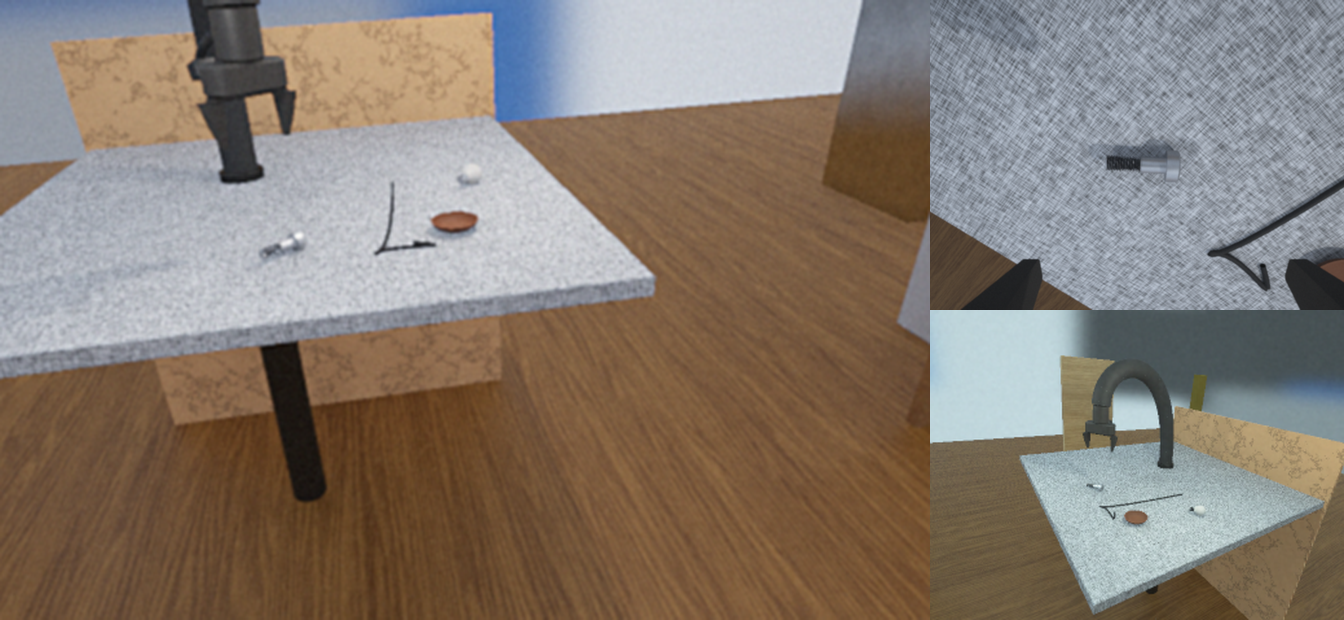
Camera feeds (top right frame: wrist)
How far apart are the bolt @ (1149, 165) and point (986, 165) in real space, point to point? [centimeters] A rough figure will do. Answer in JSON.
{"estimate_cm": 17}
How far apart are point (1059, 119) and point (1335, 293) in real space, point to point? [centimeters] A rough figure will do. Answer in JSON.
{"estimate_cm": 23}
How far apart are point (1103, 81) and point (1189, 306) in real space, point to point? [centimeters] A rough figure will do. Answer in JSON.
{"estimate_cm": 30}
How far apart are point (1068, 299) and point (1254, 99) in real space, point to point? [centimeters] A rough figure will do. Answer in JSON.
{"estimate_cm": 165}
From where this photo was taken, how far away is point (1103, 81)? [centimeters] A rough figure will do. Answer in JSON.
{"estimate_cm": 24}
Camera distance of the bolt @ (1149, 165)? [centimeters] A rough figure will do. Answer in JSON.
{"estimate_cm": 24}
